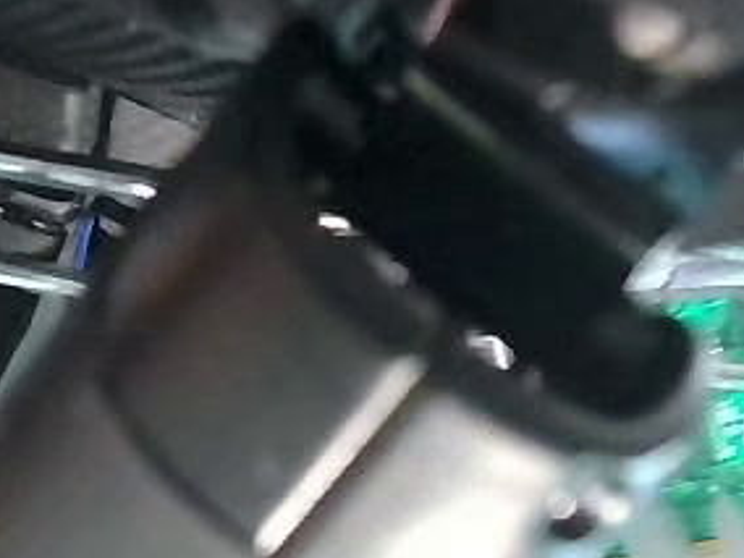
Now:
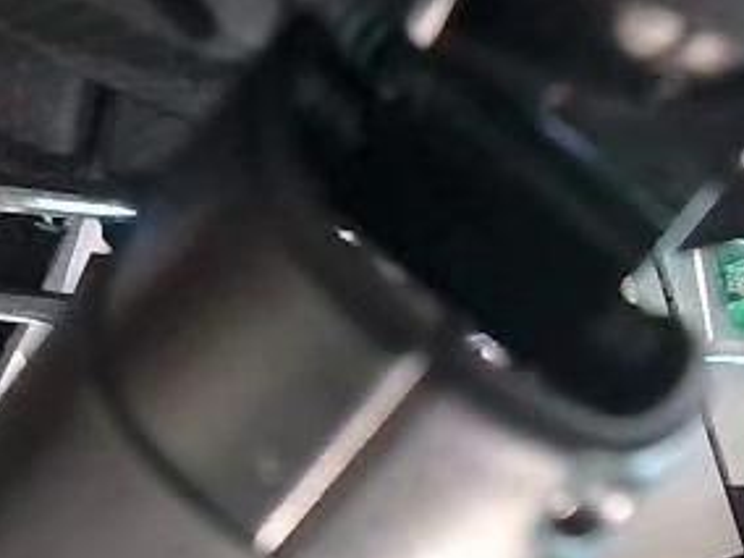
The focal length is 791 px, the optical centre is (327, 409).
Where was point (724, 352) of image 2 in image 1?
hidden
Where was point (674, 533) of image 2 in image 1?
out of view
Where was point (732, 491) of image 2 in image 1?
out of view
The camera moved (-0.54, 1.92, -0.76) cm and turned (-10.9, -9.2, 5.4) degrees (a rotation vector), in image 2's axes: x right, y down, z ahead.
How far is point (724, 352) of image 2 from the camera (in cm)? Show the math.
Same point in image 1: hidden, so can't triangulate
Depth by eye ≈ 77.1 cm
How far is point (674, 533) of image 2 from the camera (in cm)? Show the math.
Same point in image 1: out of view, so can't triangulate
Depth by eye ≈ 76.4 cm
